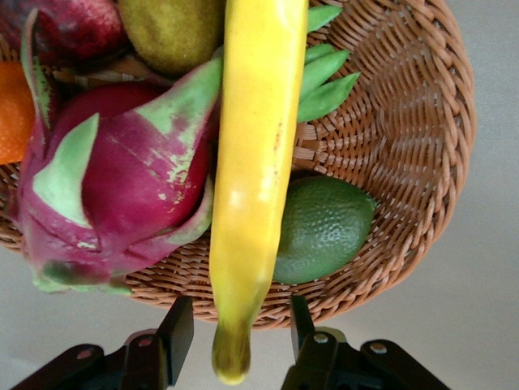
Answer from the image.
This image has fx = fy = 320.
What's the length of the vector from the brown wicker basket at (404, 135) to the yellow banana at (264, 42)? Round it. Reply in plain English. I'd say 0.11 meters.
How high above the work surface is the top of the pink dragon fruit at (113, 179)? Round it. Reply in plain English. Its top is 0.13 meters up.
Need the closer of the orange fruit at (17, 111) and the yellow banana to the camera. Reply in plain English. That would be the yellow banana.
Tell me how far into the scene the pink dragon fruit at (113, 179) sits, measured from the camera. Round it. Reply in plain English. Around 0.14 meters.
